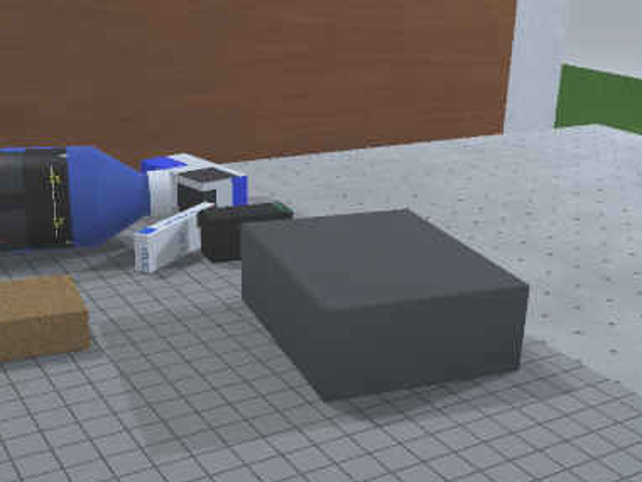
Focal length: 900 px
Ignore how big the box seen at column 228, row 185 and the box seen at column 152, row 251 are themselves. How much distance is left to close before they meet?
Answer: about 0.034 meters
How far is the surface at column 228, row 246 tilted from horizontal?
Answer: about 90°
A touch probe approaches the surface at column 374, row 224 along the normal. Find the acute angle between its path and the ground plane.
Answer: about 90°
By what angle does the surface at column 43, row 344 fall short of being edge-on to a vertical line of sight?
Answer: about 0°
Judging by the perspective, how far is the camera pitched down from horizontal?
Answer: about 19°
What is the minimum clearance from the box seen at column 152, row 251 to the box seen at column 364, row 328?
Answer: about 0.066 meters
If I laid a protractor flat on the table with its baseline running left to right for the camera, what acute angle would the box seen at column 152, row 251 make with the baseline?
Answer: about 64°
